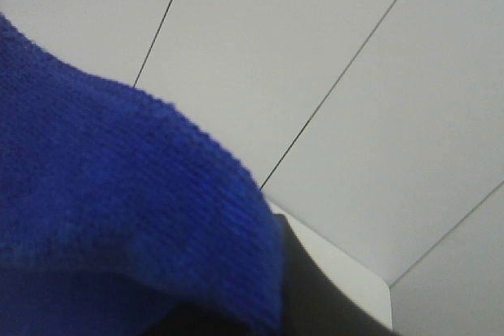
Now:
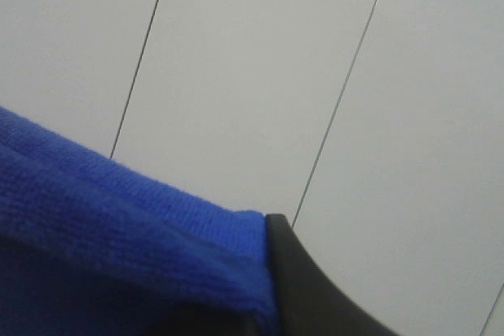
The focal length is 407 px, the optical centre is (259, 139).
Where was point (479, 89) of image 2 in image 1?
out of view
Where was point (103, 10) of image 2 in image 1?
out of view
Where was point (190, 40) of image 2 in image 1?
out of view
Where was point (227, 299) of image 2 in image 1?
on the gripper
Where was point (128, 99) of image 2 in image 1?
out of view
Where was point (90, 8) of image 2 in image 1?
out of view
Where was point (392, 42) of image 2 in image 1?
out of view
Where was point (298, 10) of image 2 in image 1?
out of view
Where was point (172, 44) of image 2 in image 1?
out of view
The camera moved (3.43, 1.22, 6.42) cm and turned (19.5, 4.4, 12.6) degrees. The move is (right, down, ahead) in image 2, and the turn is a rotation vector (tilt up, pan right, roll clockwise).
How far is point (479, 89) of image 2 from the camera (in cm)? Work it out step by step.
Match in image 1: out of view, so can't triangulate
Depth ~ 65.2 cm
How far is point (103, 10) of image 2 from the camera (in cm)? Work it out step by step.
Match in image 1: out of view, so can't triangulate
Depth ~ 74.9 cm
